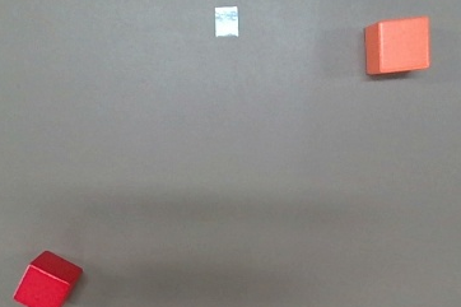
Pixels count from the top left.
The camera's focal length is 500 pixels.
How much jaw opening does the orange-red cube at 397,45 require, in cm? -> 6.3cm
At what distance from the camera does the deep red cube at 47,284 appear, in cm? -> 53.8cm
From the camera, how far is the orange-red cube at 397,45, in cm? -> 48.0cm
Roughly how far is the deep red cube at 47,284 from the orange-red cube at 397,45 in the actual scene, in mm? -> 440mm
